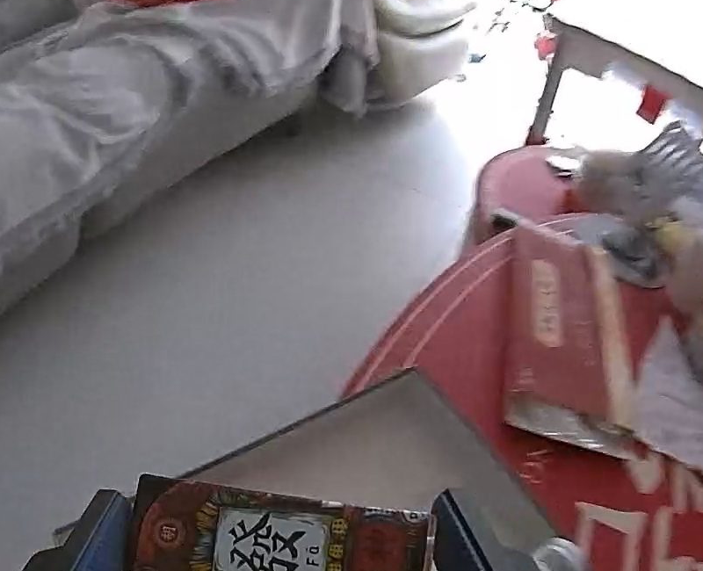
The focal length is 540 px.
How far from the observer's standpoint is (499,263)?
23.16 inches

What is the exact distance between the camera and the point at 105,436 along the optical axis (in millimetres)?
809

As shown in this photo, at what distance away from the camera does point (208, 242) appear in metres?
1.230

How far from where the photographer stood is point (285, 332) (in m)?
1.070

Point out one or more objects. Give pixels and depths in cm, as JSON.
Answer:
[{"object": "patterned box", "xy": [281, 546], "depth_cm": 10.1}, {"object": "red rug", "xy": [602, 536], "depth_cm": 35.3}, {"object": "white tray", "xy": [382, 439], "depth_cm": 38.7}]

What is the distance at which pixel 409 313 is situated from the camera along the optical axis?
0.501 metres

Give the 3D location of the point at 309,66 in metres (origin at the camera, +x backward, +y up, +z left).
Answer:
(-1.298, 0.562, 0.091)

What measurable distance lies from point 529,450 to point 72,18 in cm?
138.8

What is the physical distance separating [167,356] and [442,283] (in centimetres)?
61.9

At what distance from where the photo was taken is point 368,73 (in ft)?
5.232

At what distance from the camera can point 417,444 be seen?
0.388 meters

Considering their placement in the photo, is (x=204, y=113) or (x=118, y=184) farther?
(x=204, y=113)

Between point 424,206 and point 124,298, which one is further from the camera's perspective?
point 424,206

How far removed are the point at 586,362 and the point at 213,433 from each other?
2.059 feet

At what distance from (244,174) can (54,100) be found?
29.29 inches

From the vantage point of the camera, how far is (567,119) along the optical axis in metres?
1.995

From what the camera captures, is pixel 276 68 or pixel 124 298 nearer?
pixel 124 298

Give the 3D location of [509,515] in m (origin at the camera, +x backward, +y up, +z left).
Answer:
(-0.349, -0.158, -0.117)
